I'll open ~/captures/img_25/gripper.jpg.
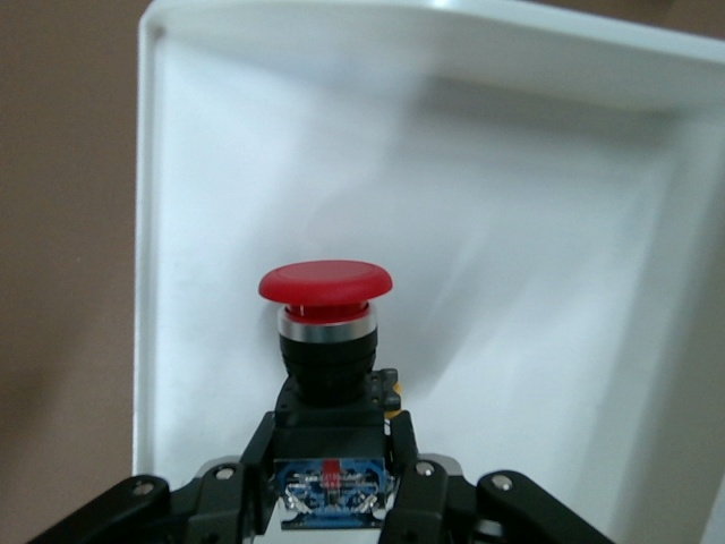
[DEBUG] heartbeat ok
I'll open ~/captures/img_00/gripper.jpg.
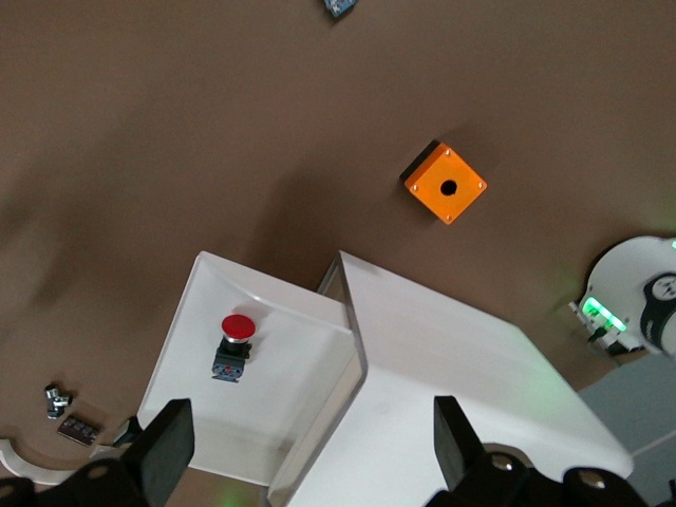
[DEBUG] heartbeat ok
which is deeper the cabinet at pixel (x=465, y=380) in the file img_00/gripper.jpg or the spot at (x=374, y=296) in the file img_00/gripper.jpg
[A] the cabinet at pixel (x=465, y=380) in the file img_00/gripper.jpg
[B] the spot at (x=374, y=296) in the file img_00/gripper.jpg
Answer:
B
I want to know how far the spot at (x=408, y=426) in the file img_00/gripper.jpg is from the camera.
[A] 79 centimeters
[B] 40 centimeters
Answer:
B
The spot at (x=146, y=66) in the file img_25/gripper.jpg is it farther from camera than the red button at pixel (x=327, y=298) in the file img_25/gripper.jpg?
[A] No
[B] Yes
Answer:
B
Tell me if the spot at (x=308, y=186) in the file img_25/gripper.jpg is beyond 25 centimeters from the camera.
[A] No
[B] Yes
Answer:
A
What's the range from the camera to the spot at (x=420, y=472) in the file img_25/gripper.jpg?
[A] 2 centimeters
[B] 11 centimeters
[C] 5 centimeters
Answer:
B
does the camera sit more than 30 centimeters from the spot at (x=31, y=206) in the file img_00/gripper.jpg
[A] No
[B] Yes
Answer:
B
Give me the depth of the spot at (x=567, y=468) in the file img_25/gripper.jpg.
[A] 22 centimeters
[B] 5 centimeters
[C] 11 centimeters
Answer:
A
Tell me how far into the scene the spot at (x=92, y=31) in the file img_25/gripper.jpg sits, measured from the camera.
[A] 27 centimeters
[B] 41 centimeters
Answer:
A
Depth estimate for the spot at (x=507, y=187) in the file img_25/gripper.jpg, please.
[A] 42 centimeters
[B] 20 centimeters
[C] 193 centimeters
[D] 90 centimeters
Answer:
B
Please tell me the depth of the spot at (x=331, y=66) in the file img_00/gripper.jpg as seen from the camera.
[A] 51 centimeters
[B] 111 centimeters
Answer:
A
